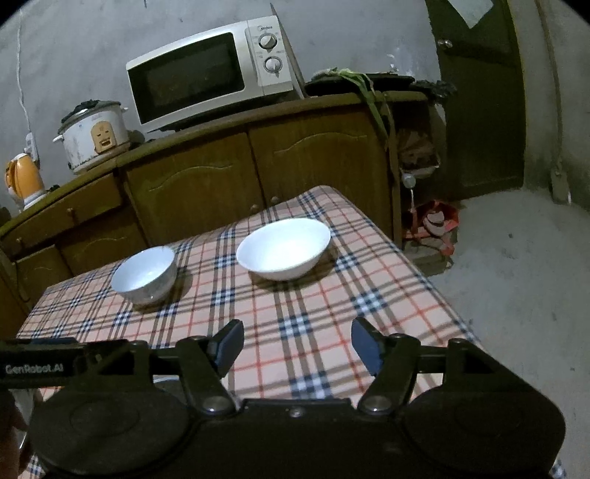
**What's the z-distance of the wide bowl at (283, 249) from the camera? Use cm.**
48

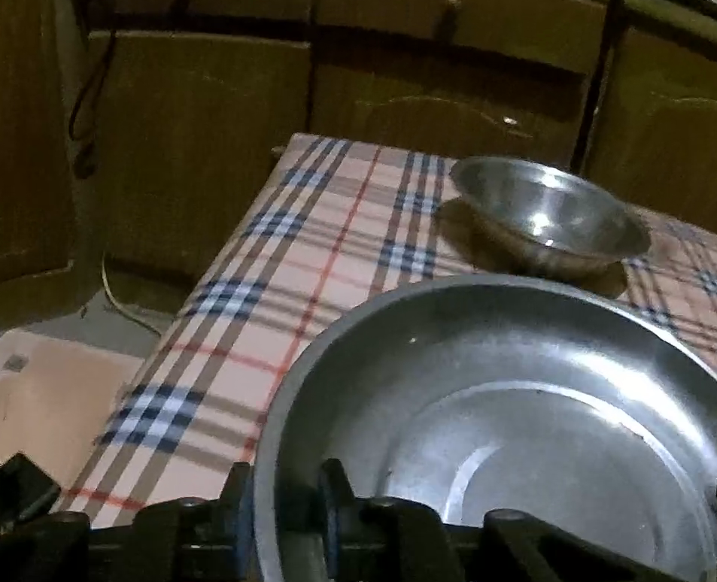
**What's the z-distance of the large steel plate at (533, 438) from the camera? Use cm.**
21

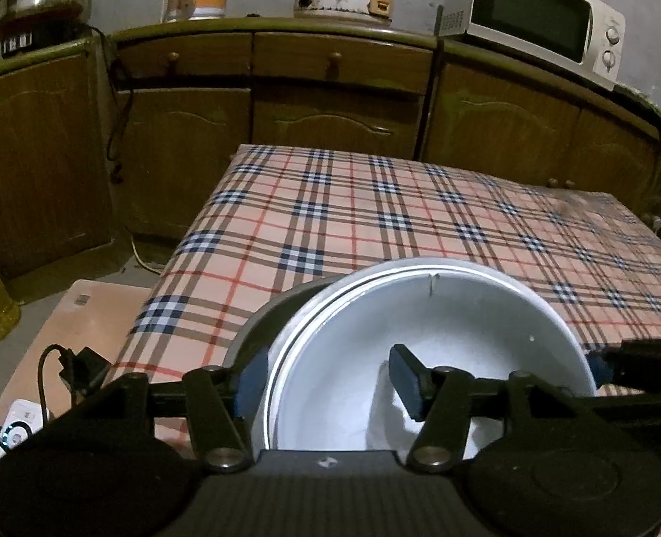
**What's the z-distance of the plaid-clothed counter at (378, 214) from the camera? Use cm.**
44

